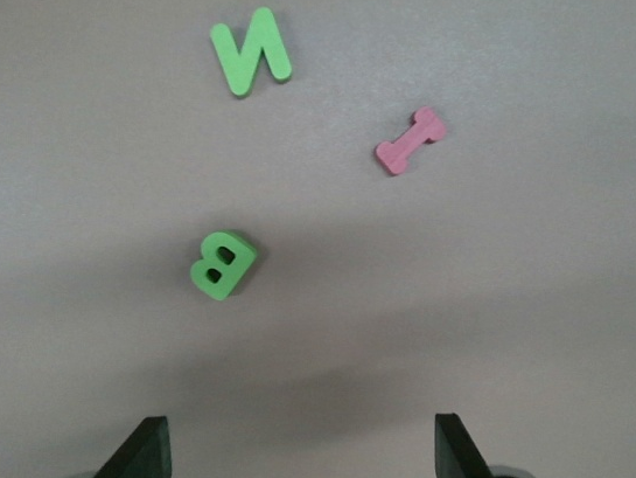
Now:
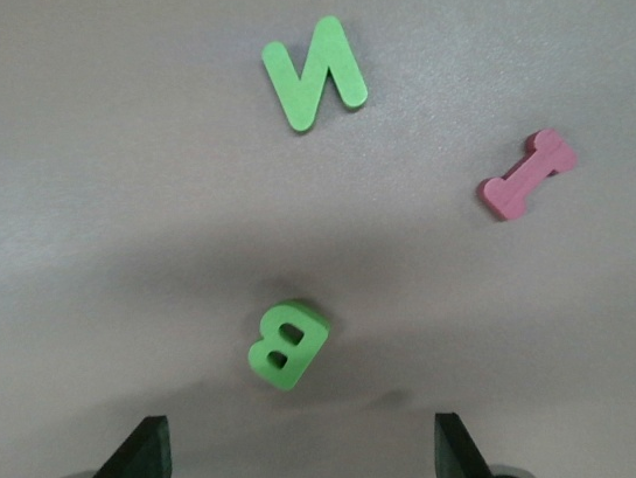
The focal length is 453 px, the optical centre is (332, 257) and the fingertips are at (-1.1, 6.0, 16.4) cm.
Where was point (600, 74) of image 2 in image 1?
[467, 68]
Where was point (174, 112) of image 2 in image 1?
[139, 73]
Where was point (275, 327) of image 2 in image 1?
[212, 250]
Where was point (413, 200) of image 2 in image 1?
[325, 156]
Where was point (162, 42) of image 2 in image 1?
[131, 16]
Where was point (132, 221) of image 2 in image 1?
[100, 160]
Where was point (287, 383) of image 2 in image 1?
[221, 294]
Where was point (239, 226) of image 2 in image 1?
[188, 168]
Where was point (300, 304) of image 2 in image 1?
[233, 233]
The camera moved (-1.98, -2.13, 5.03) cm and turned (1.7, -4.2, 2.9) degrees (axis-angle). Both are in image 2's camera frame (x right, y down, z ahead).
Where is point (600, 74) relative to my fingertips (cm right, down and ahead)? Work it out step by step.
Same point in image 1: (467, 68)
Lens distortion: small
With the camera's turn undone = (467, 68) rotated by (-1.7, 4.2, -2.9) degrees = (492, 72)
Disparity in x = 492 - 600 = -108 px
Pixels from centre = 492 - 332 = 160 px
Depth = (focal length * move right - pixels from centre * move ahead) / disparity = (453 * (-1.98) - 160 * 5.03) / (-108) = (-896.94 - 804.8) / (-108) = -1701.74 / (-108) = 15.8 cm
Right of the camera = (x - centre x) * depth / focal length = (600 - 332) * 15.8 / 453 = 9.3 cm
Down from the camera = (y - centre y) * depth / focal length = (74 - 257) * 15.8 / 453 = -6.4 cm
Offset = (right, down, depth) - fingertips = (9.3, -6.4, 15.8) - (-1.1, 6.0, 16.4) = (10.4, -12.4, -0.6) cm
If I closed now, would that point be between the fingertips? no
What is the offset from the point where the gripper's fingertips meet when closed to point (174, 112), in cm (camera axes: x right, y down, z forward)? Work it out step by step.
Same point in image 1: (139, 73)
Lens distortion: small, but the parallax is too slight for a reliable depth
Depth ≈ 16.6 cm
Right of the camera = (x - centre x) * depth / focal length = (174 - 332) * 16.6 / 453 = -5.8 cm
Down from the camera = (y - centre y) * depth / focal length = (112 - 257) * 16.6 / 453 = -5.3 cm
Offset = (right, down, depth) - fingertips = (-5.8, -5.3, 16.6) - (-1.1, 6.0, 16.4) = (-4.7, -11.3, 0.2) cm
If I closed now, would that point be between the fingertips? no
